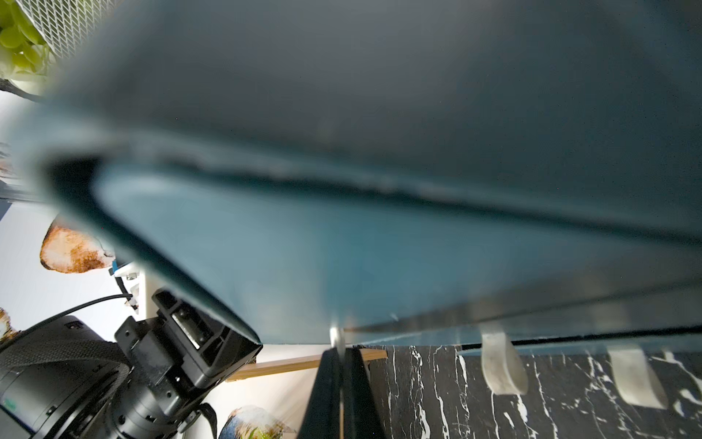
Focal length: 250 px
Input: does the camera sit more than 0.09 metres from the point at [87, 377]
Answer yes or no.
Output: Yes
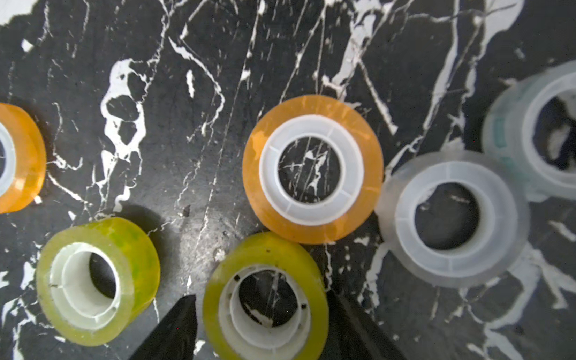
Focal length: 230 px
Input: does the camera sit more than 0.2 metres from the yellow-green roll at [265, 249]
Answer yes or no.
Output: No
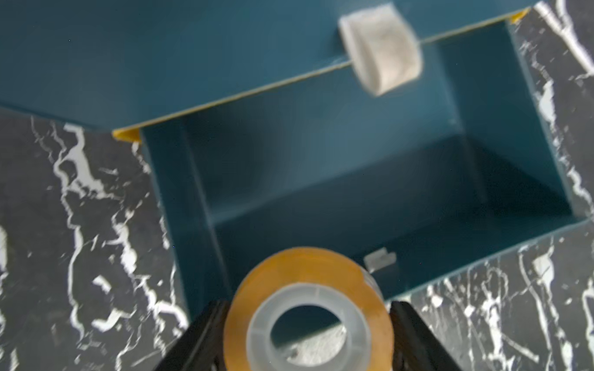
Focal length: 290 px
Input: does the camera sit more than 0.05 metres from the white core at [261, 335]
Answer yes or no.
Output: Yes
